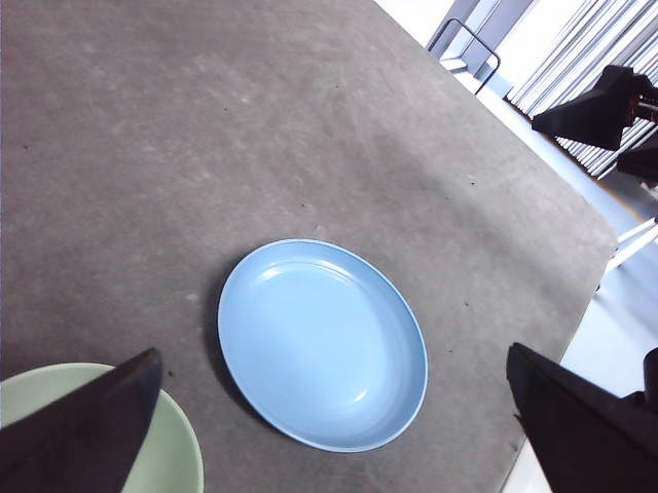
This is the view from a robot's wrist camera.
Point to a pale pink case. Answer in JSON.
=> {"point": null}
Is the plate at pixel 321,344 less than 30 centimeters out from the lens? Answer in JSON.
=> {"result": false}
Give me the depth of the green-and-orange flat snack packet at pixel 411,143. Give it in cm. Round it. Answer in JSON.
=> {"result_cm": null}
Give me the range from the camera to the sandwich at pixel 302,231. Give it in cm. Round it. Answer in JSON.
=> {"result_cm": null}
